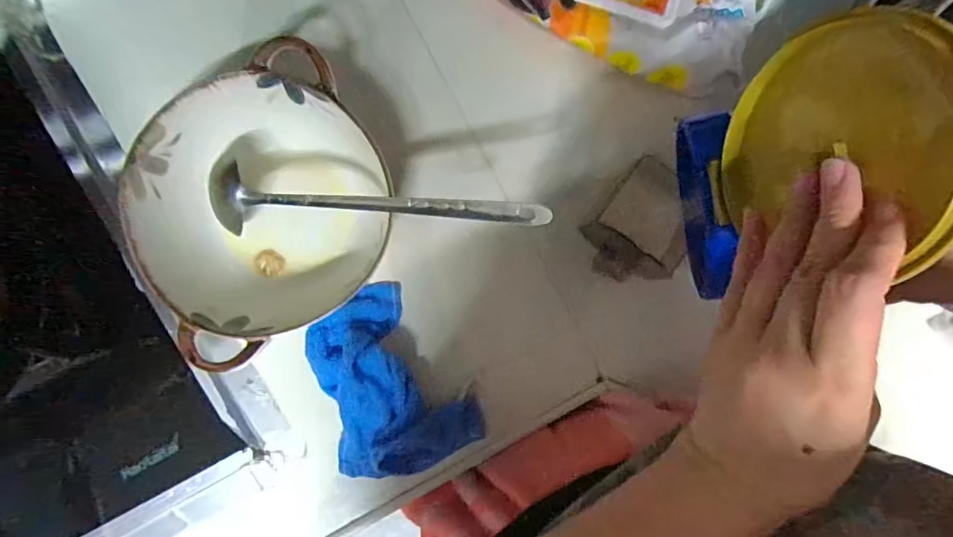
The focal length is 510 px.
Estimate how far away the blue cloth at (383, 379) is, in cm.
44.9
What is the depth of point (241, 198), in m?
0.357
